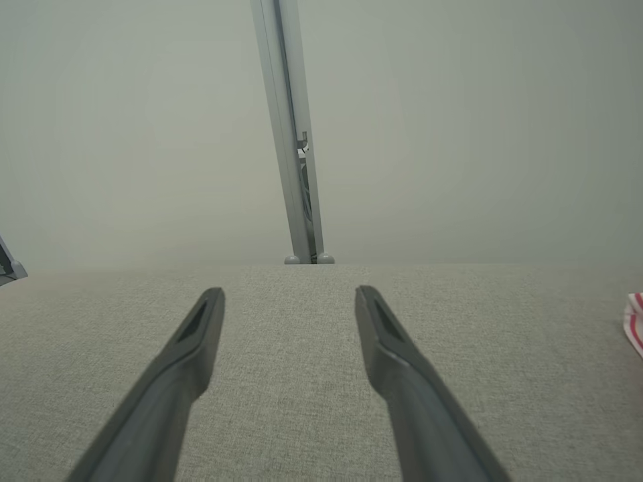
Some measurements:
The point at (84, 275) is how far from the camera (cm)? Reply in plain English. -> The point at (84, 275) sits about 50.2 centimeters away.
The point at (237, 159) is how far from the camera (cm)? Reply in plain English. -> The point at (237, 159) sits about 68.9 centimeters away.
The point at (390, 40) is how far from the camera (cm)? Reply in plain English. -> The point at (390, 40) sits about 56.8 centimeters away.
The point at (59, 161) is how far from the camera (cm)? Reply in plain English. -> The point at (59, 161) sits about 75.7 centimeters away.
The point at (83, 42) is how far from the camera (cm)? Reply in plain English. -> The point at (83, 42) sits about 63.0 centimeters away.
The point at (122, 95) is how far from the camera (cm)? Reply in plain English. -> The point at (122, 95) sits about 66.4 centimeters away.
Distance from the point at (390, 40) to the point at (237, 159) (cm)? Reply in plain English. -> Around 34.6 centimeters, point to point.
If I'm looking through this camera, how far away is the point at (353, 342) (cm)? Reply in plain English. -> Depth: 28.1 centimeters.
